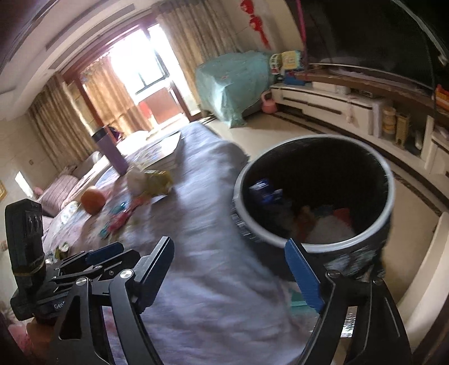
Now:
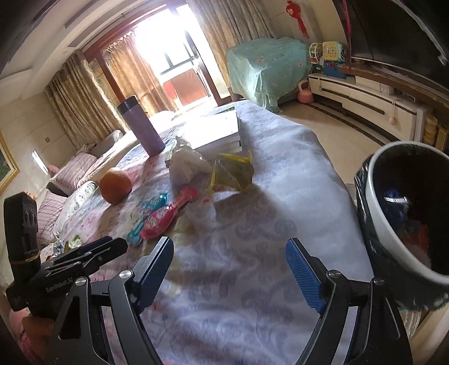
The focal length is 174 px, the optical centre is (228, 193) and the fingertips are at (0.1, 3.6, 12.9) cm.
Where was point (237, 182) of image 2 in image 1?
[164, 190]
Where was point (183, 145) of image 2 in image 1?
[133, 168]
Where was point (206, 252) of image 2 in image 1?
[141, 233]
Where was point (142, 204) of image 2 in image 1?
[111, 212]
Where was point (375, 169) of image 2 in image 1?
[258, 166]
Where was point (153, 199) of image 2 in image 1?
[117, 207]
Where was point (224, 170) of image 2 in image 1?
[154, 182]
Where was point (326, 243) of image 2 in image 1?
[200, 221]
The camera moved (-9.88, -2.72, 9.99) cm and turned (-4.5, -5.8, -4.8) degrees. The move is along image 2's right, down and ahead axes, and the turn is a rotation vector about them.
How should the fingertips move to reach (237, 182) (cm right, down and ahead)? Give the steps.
Match in image 1: (164, 190)
Lens distortion: too large to triangulate
Estimated depth ≈ 19.9 cm
Right of the camera = (x − centre x) × depth / focal length = (237 − 228) × 19.9 / 174 = 1.0 cm
Down from the camera = (y − centre y) × depth / focal length = (182 − 193) × 19.9 / 174 = -1.3 cm
Offset = (right, down, depth) − fingertips = (1.0, -1.3, 19.9) − (0.1, 3.6, 12.9) = (0.9, -4.9, 7.0) cm
Between the fingers? no
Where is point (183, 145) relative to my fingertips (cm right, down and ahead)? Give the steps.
Match in image 1: (133, 168)
Lens distortion: too large to triangulate
Estimated depth ≈ 25.8 cm
Right of the camera ≈ -7.0 cm
Down from the camera ≈ -7.5 cm
Offset = (right, down, depth) − fingertips = (-7.0, -7.5, 25.8) − (0.1, 3.6, 12.9) = (-7.1, -11.1, 12.9) cm
Between the fingers? no
